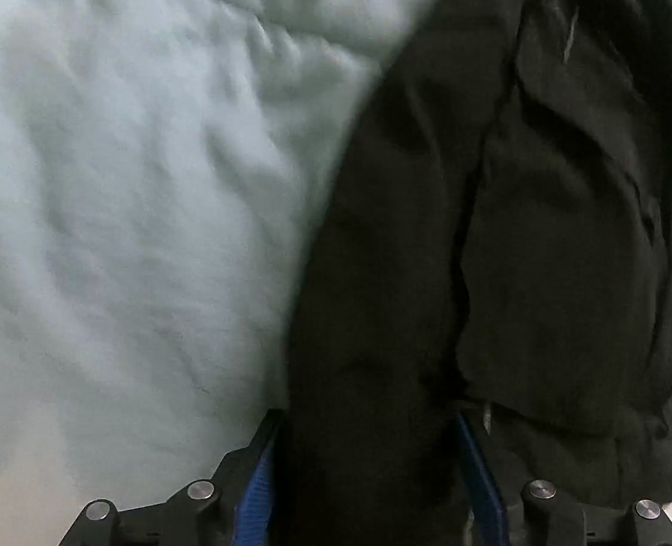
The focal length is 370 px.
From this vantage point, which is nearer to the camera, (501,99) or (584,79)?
(501,99)

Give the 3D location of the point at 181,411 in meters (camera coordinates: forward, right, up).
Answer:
(0.101, -0.049, -0.041)

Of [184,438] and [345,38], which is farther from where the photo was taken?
[345,38]

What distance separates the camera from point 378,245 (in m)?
0.109

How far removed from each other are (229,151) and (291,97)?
29 millimetres

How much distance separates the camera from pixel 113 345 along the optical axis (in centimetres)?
9.5

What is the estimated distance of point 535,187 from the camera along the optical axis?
130 millimetres

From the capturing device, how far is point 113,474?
0.088 m

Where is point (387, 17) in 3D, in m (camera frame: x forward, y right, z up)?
(0.122, 0.017, 0.104)

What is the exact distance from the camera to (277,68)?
0.120m

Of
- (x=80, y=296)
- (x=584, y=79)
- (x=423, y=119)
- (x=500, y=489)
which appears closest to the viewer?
(x=500, y=489)

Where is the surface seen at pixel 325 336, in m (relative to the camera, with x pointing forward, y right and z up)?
(0.104, -0.003, -0.018)

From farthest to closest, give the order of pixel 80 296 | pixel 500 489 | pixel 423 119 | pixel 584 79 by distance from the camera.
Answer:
pixel 584 79
pixel 423 119
pixel 80 296
pixel 500 489

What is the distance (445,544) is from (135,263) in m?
0.129

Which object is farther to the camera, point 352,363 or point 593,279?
point 593,279

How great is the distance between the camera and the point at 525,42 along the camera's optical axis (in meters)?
0.133

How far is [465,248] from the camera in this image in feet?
0.390

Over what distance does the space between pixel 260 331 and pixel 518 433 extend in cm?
10.7

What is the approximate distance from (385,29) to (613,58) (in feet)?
0.600

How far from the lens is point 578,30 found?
6.12 inches

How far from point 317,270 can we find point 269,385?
3.9 cm

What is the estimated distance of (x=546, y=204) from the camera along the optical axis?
0.430 feet

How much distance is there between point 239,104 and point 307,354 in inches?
3.43
